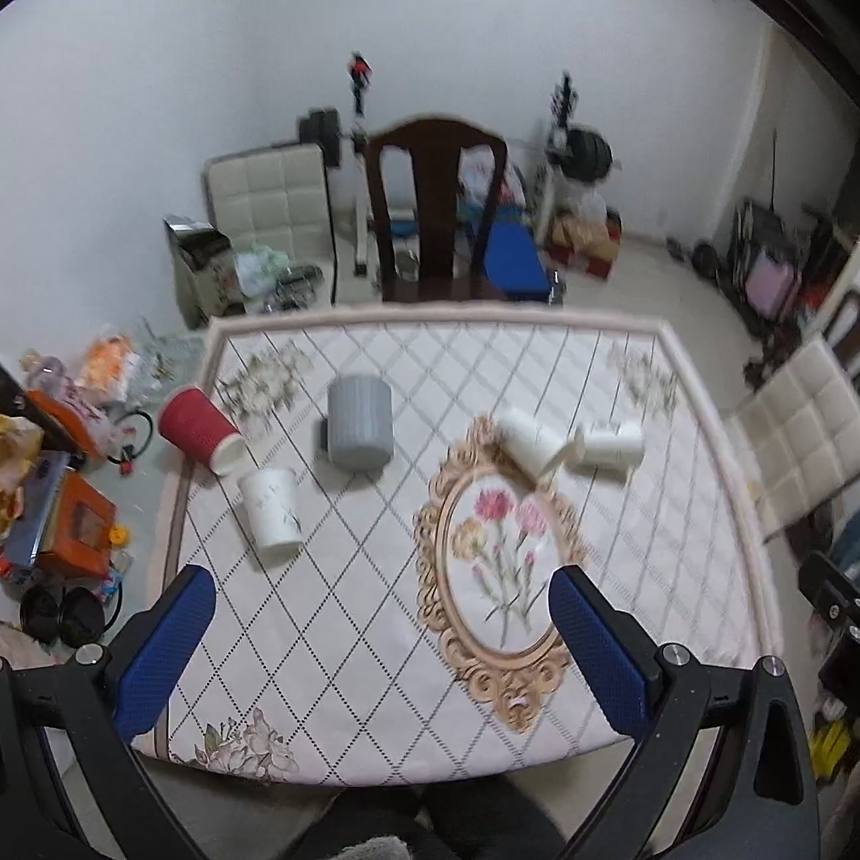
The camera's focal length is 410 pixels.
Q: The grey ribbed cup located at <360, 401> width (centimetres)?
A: roughly 7.7cm
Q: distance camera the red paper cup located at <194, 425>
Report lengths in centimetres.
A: roughly 48.7cm
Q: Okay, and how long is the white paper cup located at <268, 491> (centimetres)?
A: roughly 9.7cm
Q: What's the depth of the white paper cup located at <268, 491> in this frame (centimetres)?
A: roughly 44.5cm
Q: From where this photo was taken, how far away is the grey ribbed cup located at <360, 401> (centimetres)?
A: roughly 48.8cm
